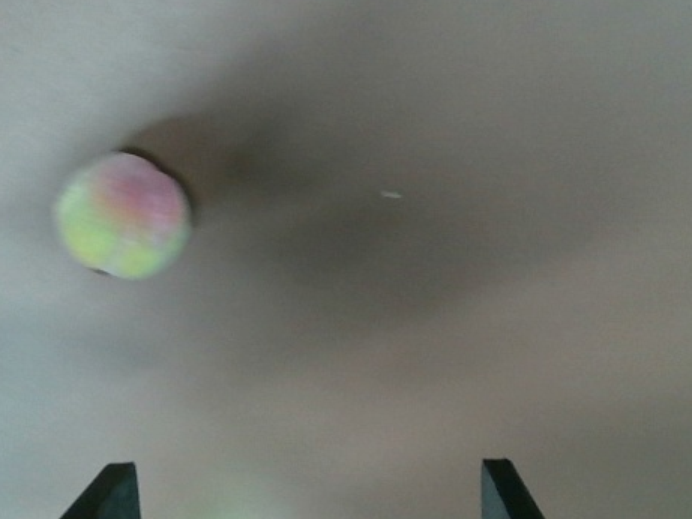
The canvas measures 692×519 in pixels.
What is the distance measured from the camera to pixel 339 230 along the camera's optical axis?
0.39 meters

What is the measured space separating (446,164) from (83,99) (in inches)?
9.12

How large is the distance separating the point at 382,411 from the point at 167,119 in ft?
0.96

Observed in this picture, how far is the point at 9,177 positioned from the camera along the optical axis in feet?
1.36

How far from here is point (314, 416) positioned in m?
0.52

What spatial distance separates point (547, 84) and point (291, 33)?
14.2 centimetres

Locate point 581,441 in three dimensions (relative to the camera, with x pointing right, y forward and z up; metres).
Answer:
(0.195, 0.479, -0.151)

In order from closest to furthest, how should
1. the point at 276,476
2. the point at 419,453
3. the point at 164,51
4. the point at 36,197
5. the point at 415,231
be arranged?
1. the point at 164,51
2. the point at 415,231
3. the point at 36,197
4. the point at 419,453
5. the point at 276,476

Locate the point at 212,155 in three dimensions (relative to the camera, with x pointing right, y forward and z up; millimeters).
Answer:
(-86, 374, 67)

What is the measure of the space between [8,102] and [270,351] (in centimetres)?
25.8

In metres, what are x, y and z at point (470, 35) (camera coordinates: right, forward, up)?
(0.066, 0.305, 0.118)

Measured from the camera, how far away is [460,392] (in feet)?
1.53

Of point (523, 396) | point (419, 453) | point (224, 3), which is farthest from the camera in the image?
point (419, 453)

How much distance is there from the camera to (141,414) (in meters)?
0.56

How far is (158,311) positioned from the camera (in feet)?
1.54

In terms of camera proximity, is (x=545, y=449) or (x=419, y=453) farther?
(x=419, y=453)

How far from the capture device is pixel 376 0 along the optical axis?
0.30 m

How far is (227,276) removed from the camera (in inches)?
17.11

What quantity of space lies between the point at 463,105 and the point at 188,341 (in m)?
0.30

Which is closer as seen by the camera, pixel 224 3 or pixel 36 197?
pixel 224 3

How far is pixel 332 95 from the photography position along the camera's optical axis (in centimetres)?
33.7

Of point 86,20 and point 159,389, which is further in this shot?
point 159,389

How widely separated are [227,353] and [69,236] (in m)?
0.18
